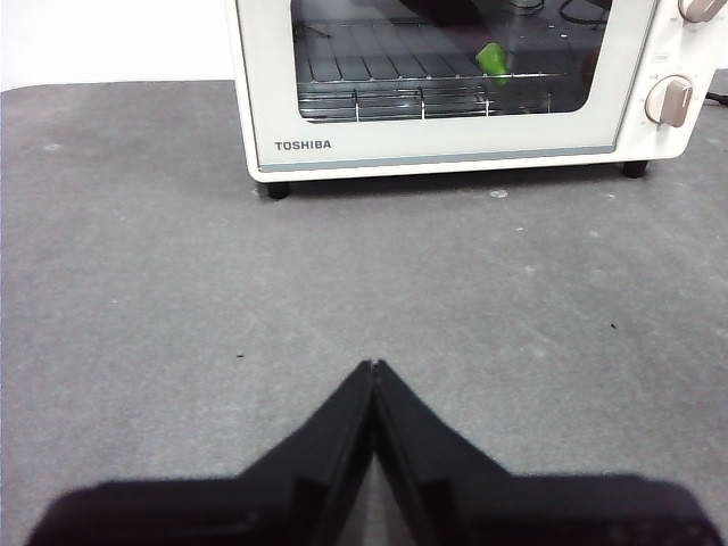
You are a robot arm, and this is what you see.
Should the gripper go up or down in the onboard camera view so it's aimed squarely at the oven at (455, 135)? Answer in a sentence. It has to go up to point at the oven.
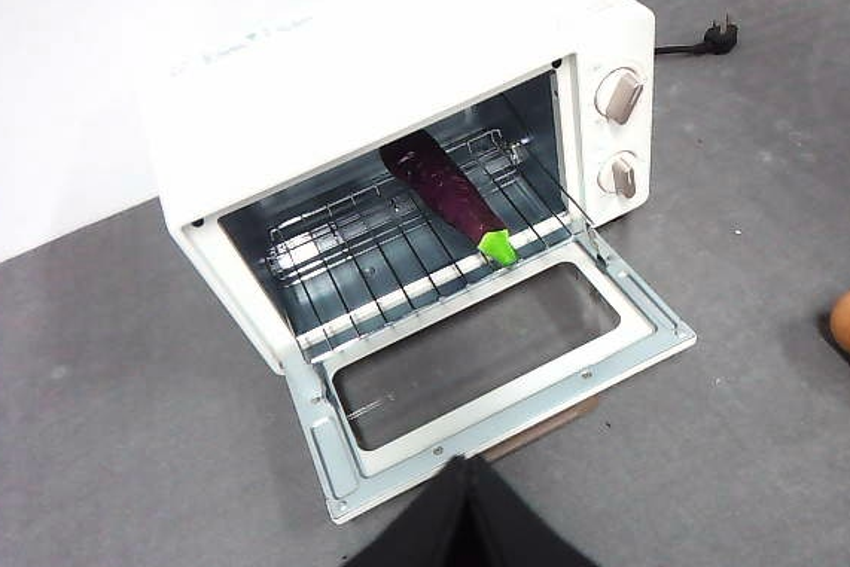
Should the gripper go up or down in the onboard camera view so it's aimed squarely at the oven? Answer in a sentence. It has to go up to point at the oven.
